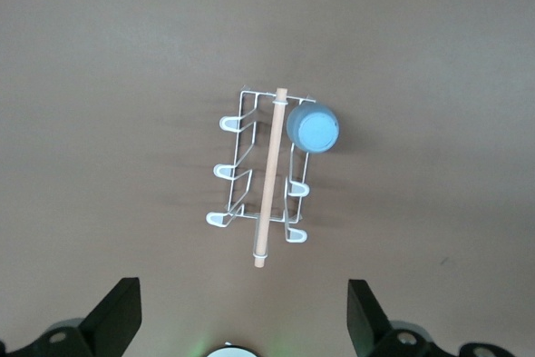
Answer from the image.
The up/down move of the end effector in its own frame that lines it up with the light-blue cup is 91 millimeters up.
Relative to the gripper's fingertips, the wooden rod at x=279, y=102 is positioned 27 millimeters right, 119 millimeters up and 293 millimeters forward.
The left-right offset of the light-blue cup with respect to the end effector is 71 millimeters right.
